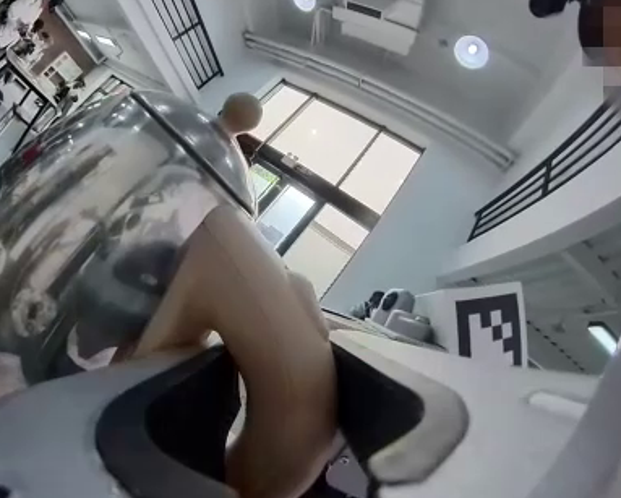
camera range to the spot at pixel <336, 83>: 4.2 meters
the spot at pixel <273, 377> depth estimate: 0.1 meters
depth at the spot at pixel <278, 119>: 4.3 meters
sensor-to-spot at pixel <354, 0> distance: 2.6 meters
